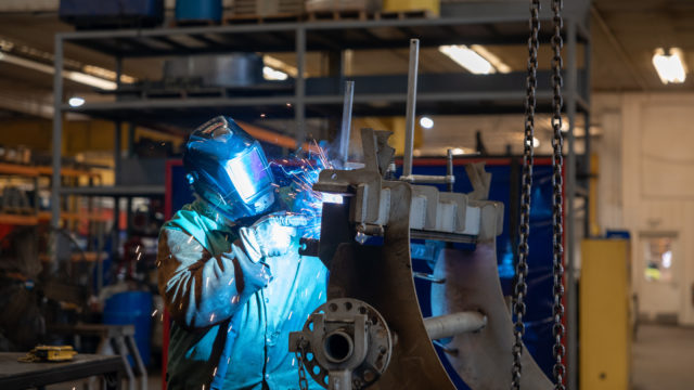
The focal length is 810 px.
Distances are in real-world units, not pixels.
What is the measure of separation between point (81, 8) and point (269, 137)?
266 cm

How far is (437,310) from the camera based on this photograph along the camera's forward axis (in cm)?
299

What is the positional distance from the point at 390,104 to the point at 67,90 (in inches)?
504

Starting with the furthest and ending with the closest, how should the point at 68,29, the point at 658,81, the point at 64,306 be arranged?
the point at 658,81 → the point at 68,29 → the point at 64,306

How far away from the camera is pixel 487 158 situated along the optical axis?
656 centimetres

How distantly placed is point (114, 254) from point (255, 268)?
9.16 metres

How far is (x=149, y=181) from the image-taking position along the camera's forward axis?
8727mm

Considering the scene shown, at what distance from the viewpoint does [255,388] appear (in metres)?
2.79

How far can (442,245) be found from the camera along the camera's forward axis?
291 cm

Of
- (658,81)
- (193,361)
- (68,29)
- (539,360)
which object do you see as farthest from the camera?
(658,81)

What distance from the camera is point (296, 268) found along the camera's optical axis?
9.39ft

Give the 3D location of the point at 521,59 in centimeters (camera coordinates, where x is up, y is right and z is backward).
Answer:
(258, 330, -1535)

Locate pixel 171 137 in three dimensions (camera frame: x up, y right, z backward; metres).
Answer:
(0.92, -2.77, -12.82)

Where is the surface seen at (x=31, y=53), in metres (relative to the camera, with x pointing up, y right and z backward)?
(2.79, -6.22, -15.99)

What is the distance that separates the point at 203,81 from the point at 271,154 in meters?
5.34

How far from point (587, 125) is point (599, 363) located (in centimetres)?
262

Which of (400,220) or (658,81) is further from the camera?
(658,81)

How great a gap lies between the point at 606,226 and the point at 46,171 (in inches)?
489

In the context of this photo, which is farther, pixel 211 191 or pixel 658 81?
pixel 658 81

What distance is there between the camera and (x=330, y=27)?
799 cm

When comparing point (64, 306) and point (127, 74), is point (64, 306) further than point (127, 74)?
No

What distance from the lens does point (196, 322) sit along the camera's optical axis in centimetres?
259

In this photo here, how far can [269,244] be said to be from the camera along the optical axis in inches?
104
